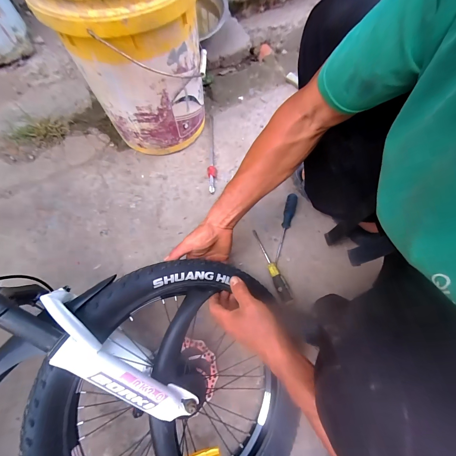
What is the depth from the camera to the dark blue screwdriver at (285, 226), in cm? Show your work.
Edge pixels: (294, 193), (276, 265)
Actual size parallel to the image plane ≈ 19.1 cm
Size in pixels = √((294 − 276)² + (265 − 193)²) = 74 px
Focal length ≈ 240 px
Distance from the camera = focal length × actual size / size in pixels = 240 × 19.1 / 74 = 61.9 cm
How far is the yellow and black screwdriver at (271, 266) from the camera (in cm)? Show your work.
Edge pixels: (253, 230), (288, 301)
Actual size parallel to the image plane ≈ 19.3 cm
Size in pixels = √((288 − 253)² + (301 − 230)²) = 79 px
Distance from the camera = focal length × actual size / size in pixels = 240 × 19.3 / 79 = 58.6 cm
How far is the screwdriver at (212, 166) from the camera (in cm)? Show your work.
Edge pixels: (212, 115), (211, 194)
Actual size parallel to the image plane ≈ 23.1 cm
Size in pixels = √((212 − 211)² + (194 − 115)²) = 79 px
Distance from the camera = focal length × actual size / size in pixels = 240 × 23.1 / 79 = 70.2 cm
